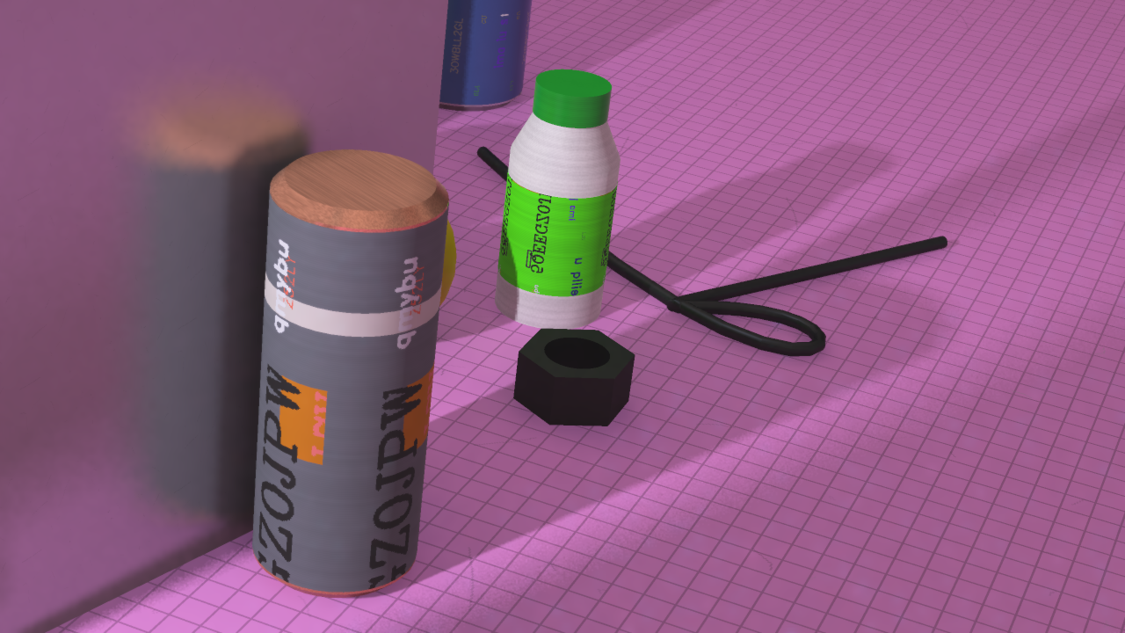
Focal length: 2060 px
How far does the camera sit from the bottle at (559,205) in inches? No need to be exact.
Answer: It's 32 inches away.
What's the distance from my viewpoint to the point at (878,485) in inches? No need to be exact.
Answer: Roughly 29 inches from the viewpoint.
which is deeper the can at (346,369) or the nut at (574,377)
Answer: the nut
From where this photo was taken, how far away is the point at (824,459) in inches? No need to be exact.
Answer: The camera is 30 inches from the point at (824,459).
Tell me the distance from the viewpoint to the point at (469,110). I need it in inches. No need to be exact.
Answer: Somewhere near 41 inches.
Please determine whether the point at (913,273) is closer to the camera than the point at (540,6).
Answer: yes
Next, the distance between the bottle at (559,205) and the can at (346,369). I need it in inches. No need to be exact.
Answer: I get 9 inches.
